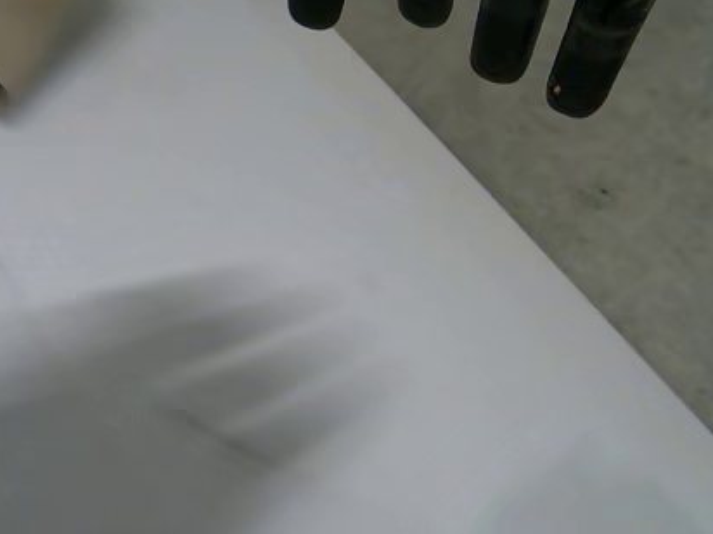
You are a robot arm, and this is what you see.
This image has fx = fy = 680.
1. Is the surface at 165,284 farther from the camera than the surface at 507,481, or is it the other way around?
the surface at 507,481
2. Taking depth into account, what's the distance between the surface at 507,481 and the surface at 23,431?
22.8 centimeters
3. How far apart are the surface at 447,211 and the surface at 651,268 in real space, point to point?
21.3 centimeters
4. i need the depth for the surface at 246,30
53.6 centimeters
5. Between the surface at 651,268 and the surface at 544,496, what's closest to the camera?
the surface at 544,496
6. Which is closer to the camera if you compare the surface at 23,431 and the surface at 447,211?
the surface at 23,431
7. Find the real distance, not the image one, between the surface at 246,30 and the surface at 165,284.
33.8 centimeters
